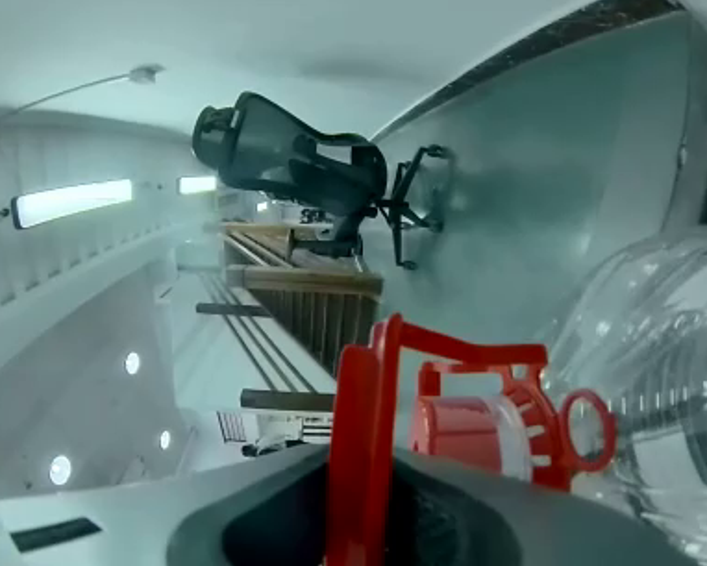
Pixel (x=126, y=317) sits 5.4 m from the camera.
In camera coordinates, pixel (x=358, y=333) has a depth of 2.8 m.
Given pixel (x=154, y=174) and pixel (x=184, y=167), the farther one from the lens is pixel (x=184, y=167).
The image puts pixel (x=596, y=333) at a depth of 0.5 m.
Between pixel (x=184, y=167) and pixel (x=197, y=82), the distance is 3.1 m.
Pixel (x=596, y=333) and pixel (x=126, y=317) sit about 7.7 m from each other.
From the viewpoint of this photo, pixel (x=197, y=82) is 1.1 m away.
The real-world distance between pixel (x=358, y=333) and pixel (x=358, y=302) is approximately 0.3 m.
